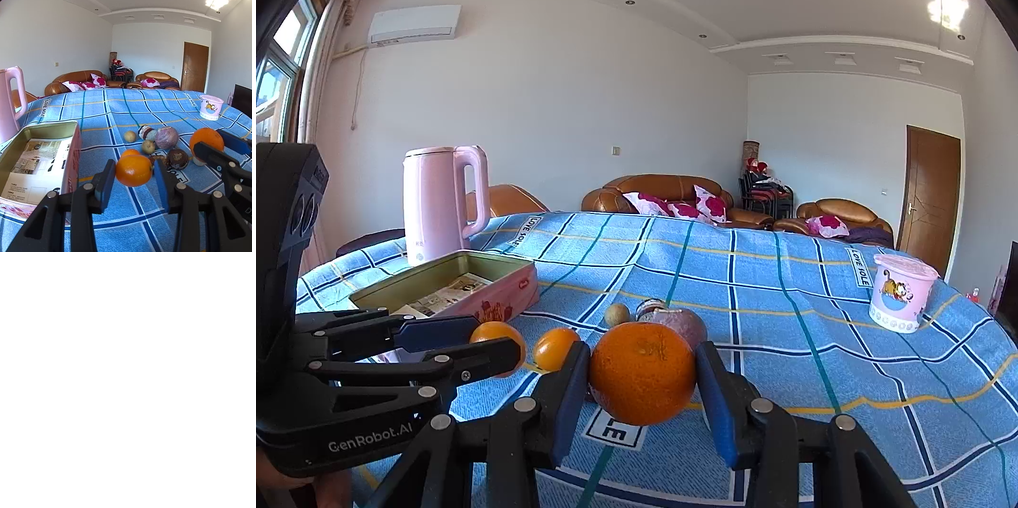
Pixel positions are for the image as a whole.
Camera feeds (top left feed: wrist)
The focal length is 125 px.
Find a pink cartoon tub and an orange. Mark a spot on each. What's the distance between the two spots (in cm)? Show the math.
Pink cartoon tub: at (211, 107), depth ≈ 40.4 cm
Orange: at (133, 170), depth ≈ 11.4 cm
Offset across the image ≈ 31.6 cm
Depth offset = 40.4 − 11.4 = 29.0 cm
Distance = √(offset across the image² + depth offset²) = √(31.6² + 29.0²) = 42.9 cm
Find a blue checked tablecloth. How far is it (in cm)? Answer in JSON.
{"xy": [118, 114], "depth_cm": 38.6}
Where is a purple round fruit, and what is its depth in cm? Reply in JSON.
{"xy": [166, 137], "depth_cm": 22.9}
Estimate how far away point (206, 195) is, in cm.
6.9
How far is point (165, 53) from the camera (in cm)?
354.5
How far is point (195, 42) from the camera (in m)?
3.078
